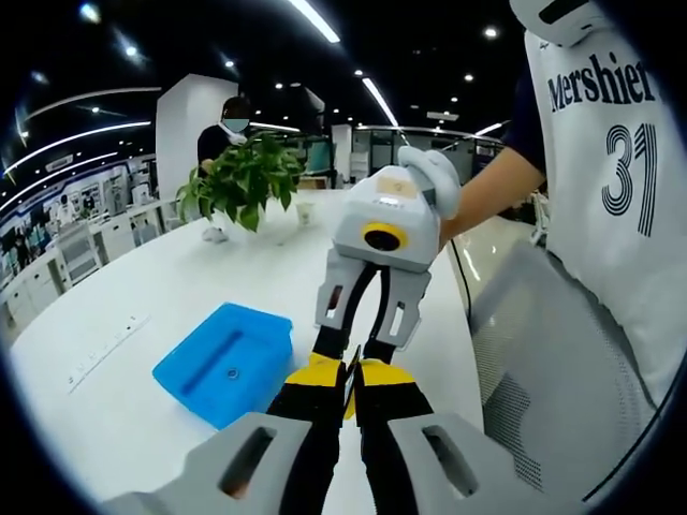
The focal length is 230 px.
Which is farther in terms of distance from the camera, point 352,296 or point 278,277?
point 278,277

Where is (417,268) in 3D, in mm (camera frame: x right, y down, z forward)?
(51, 7, 162)

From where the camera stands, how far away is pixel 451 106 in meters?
3.94

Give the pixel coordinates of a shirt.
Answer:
(601, 162)

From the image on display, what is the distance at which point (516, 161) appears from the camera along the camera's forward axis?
8.45 inches

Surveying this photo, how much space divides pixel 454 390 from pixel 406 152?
26.2 centimetres

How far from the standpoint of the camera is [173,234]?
81.4 cm

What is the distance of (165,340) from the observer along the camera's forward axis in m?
0.27

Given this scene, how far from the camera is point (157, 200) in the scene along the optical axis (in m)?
2.33

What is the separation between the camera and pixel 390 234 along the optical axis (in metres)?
0.13

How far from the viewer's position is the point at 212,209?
0.60 meters

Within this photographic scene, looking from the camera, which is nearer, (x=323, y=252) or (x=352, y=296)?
(x=352, y=296)

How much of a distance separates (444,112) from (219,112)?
488.1 centimetres

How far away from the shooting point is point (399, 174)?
0.440 ft

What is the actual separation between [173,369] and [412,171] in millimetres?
327

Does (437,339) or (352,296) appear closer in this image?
(352,296)

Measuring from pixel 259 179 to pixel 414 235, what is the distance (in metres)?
0.54

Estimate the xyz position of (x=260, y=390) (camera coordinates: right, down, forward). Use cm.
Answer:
(-9.8, 14.6, 21.0)
